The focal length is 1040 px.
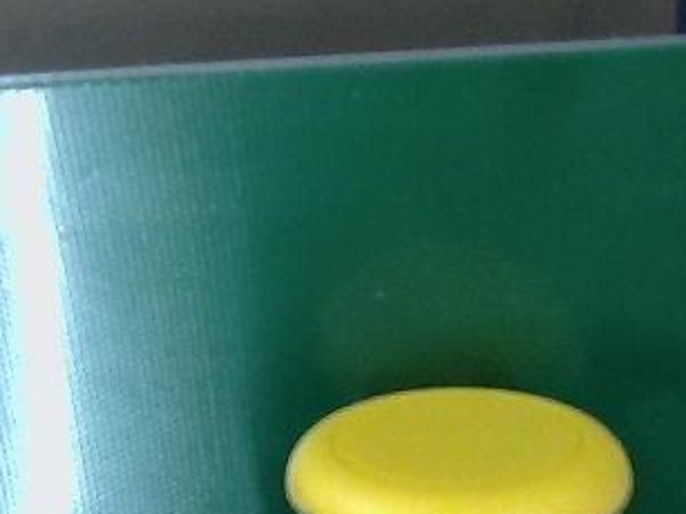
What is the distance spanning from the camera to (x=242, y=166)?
0.435ft

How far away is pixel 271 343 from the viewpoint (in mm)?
136

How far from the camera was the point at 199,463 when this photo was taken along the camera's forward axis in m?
0.14

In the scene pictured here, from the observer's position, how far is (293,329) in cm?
13.5

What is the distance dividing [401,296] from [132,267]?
3.5cm

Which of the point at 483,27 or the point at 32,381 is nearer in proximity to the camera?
the point at 32,381

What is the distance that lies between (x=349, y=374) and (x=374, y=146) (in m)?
0.03

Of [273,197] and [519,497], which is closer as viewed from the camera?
[519,497]

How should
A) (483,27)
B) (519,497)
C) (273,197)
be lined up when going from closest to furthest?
(519,497) → (273,197) → (483,27)

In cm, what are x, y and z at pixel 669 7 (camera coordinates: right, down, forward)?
(6.0, -4.6, 19.4)

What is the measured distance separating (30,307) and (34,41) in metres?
0.08

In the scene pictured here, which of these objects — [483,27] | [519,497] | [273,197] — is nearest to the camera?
[519,497]

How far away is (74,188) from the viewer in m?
0.14

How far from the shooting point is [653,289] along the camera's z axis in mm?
131

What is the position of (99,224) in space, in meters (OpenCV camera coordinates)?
(-0.031, -0.004, 0.135)

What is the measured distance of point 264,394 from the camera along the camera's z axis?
13.7 centimetres

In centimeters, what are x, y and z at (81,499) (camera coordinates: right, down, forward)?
(-3.6, 3.3, 14.1)

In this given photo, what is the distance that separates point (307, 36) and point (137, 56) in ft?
0.11

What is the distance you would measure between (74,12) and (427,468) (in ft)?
0.41

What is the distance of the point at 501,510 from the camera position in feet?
0.36

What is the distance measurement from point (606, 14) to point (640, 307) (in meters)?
0.08

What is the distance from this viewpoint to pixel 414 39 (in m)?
0.20

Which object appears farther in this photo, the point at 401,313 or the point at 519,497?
the point at 401,313
